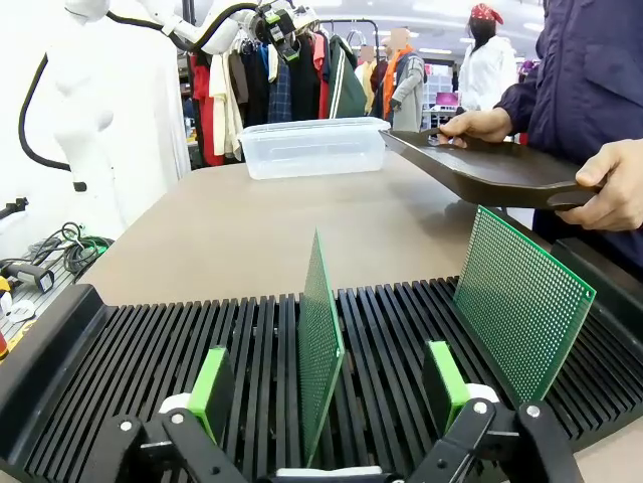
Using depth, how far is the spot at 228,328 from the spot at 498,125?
Estimated: 0.615 m.
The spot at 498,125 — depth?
Somewhere near 0.609 m.
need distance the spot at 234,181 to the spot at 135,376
Around 0.616 m, point to point.
